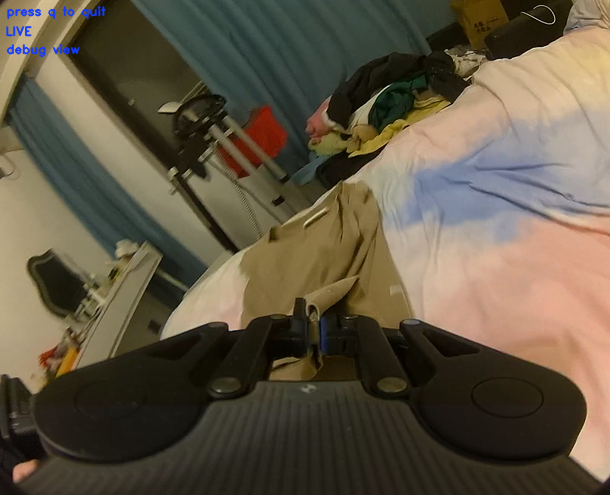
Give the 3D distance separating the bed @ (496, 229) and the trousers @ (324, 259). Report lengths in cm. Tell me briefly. Around 23.9 cm, point to point.
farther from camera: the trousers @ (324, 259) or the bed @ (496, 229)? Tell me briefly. Looks like the trousers.
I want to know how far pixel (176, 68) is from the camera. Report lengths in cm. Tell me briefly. It's about 141.2 cm away.
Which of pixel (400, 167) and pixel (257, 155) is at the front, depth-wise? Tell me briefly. That would be pixel (400, 167).
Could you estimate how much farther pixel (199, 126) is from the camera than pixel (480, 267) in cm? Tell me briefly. Pixel (199, 126) is farther by 66.6 cm.
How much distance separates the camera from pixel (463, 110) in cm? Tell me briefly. About 42.8 cm.
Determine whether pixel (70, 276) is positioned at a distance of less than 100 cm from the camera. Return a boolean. False
